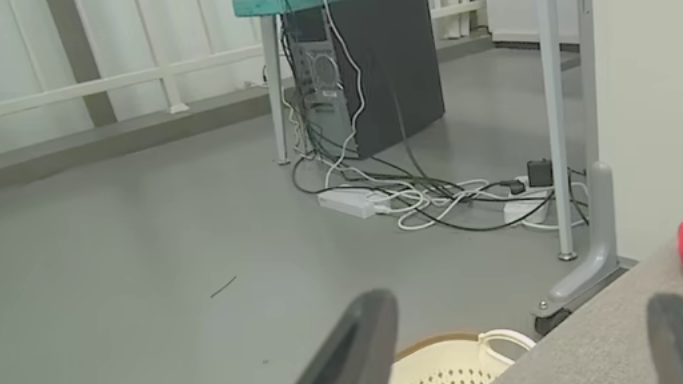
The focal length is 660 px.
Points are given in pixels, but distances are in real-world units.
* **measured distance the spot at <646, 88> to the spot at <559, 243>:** 49.1 centimetres
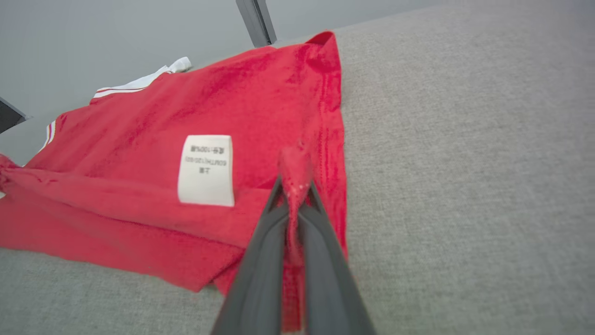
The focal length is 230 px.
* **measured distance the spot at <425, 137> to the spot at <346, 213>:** 7.5 centimetres
